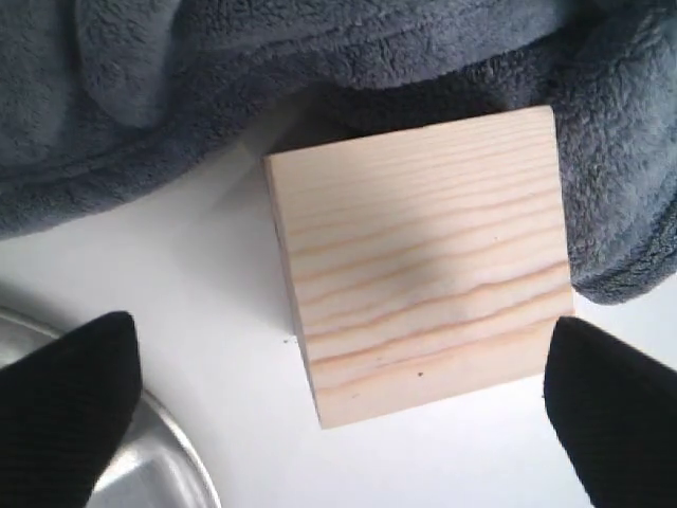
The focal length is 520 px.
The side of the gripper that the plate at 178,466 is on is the left.
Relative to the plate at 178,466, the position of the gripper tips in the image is higher.
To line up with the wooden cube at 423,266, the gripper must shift right.
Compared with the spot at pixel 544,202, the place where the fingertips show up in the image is lower.
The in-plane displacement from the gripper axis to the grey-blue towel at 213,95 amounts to 4 cm left and 6 cm up.
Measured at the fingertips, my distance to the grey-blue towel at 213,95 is 11 cm.
